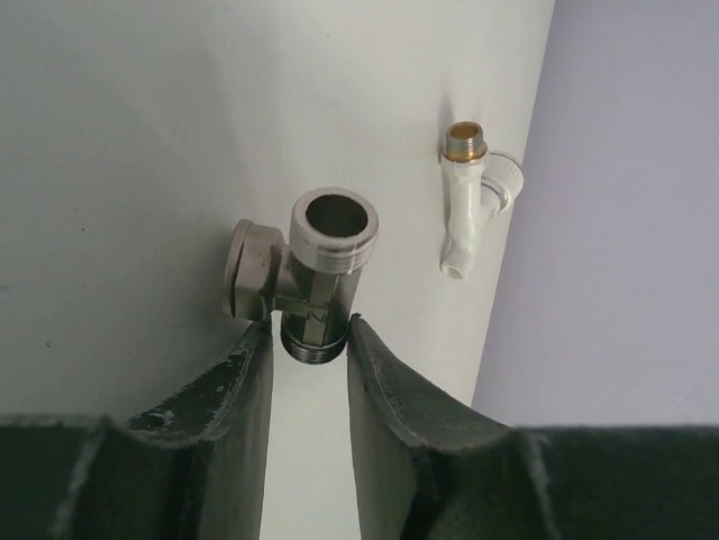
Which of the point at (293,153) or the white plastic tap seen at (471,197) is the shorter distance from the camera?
point at (293,153)
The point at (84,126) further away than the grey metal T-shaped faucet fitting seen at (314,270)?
No.
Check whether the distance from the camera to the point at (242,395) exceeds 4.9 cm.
Yes.
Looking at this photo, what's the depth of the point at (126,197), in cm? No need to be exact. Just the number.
10
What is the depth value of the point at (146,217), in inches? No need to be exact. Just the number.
4
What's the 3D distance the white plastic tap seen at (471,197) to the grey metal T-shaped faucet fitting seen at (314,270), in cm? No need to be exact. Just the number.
21
